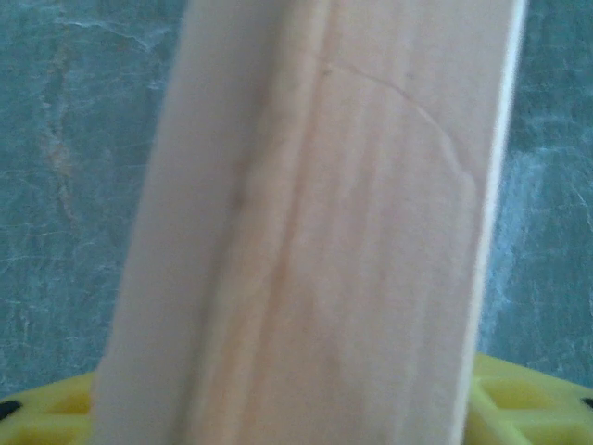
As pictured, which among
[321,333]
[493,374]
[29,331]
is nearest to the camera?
[321,333]

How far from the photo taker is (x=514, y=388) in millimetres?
66

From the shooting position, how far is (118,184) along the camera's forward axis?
0.156 metres

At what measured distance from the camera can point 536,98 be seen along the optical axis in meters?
0.159

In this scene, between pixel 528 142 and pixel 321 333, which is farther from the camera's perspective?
pixel 528 142

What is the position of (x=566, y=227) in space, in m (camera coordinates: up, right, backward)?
(-0.002, 0.118, -0.154)

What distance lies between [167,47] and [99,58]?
3.0 centimetres

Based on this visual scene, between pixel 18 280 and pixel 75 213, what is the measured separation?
37 millimetres

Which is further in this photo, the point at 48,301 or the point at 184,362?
the point at 48,301

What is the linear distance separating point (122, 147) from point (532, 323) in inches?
7.46

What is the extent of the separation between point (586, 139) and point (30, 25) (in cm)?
25.1

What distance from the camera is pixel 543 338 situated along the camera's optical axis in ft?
0.495

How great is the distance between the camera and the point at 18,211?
15.5cm

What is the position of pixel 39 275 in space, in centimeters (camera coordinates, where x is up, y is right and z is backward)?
(-2.2, -10.7, -15.3)

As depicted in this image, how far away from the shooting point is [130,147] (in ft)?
0.516

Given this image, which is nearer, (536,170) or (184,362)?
(184,362)

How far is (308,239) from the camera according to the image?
49mm

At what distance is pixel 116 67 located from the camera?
0.160 metres

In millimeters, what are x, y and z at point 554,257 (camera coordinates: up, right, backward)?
(-14, 112, -154)

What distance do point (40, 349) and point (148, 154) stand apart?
0.093 m

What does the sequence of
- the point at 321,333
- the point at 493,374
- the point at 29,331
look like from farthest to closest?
the point at 29,331
the point at 493,374
the point at 321,333

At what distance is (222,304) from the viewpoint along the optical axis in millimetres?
49

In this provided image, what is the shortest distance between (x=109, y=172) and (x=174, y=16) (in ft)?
0.249
